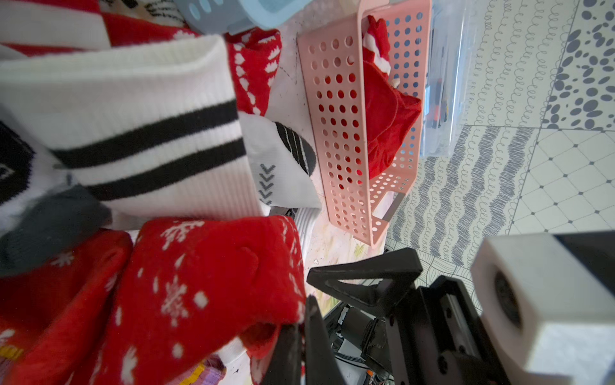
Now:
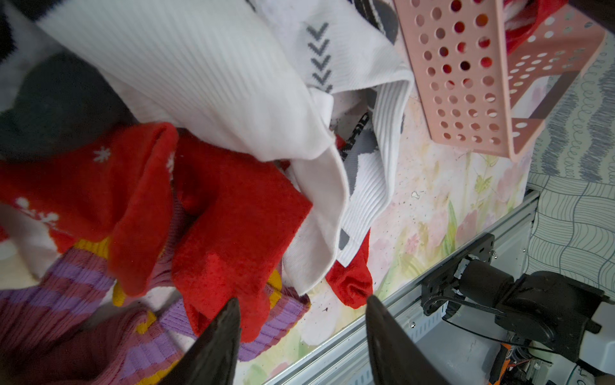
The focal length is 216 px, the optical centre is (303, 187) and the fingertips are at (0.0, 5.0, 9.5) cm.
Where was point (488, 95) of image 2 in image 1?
[361, 201]
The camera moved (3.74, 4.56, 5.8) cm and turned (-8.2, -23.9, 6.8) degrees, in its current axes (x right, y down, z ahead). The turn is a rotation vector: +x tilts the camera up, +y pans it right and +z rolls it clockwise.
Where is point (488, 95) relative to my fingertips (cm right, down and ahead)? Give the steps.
Same point in image 1: (361, 201)
Lens distortion: small, but non-square pixels can throw off triangulation
Depth ≈ 18.9 cm
Right of the camera ≈ 16.3 cm
Down from the camera ≈ -7.5 cm
Offset = (right, down, depth) - fingertips = (16.3, -7.5, 18.9) - (0.0, 5.0, 9.5) = (16.3, -12.5, 9.4) cm
Between the fingers? no
